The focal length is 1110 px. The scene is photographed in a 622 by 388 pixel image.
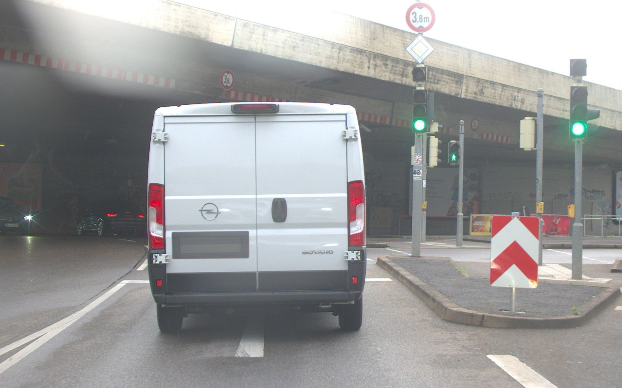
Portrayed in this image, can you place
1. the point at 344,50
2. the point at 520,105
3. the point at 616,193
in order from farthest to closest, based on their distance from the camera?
the point at 616,193
the point at 520,105
the point at 344,50

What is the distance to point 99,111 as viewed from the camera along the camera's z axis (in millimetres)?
40559

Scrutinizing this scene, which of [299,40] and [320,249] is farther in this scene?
[299,40]

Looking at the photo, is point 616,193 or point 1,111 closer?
point 1,111

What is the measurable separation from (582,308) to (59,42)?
1964cm

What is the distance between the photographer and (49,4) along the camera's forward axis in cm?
2495

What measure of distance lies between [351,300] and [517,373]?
1.74 m

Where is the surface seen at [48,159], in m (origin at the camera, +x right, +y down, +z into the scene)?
(-13.80, -1.62, 58.78)

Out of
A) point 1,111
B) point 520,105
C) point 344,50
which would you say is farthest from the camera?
point 1,111

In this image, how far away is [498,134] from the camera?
44802 mm

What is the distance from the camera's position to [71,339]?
34.0 feet

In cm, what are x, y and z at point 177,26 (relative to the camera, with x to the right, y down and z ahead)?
(-330, -409, 2781)

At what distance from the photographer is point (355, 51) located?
33.3 metres

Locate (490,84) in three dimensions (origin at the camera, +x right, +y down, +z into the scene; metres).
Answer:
(6.40, -3.72, 39.19)

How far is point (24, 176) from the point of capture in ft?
193

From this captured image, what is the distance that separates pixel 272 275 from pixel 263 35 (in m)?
21.0

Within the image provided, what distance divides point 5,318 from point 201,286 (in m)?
3.21

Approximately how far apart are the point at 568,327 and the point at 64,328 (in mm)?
5105

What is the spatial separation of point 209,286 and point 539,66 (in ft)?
112

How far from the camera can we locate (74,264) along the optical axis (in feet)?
65.3

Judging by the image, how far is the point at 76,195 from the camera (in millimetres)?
58635

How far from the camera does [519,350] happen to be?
984cm

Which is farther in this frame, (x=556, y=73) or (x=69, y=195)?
(x=69, y=195)
